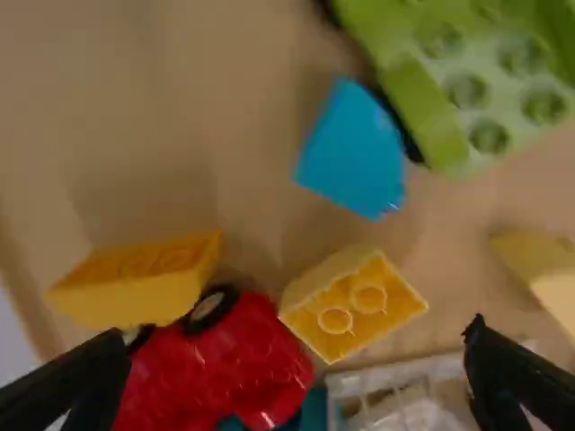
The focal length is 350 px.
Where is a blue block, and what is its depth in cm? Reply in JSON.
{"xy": [350, 163], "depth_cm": 9.9}
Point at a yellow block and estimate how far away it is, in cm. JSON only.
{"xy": [124, 287], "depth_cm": 12.6}
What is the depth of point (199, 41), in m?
0.118
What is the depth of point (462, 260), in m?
0.143
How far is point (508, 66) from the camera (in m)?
0.092
